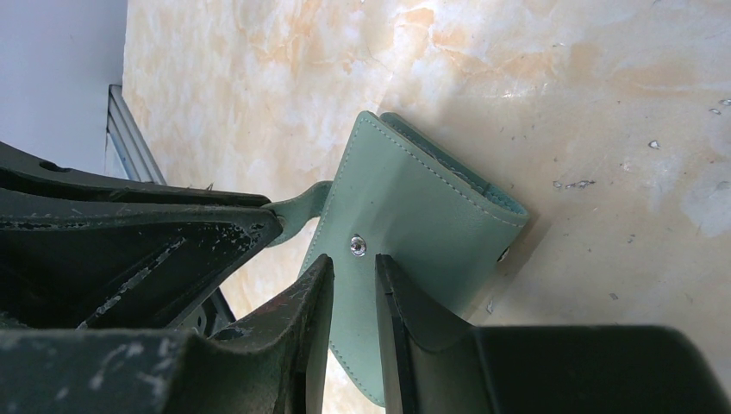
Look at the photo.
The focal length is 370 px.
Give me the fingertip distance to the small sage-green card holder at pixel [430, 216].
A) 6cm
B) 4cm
B)

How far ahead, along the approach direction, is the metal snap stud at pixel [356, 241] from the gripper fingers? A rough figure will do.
1cm

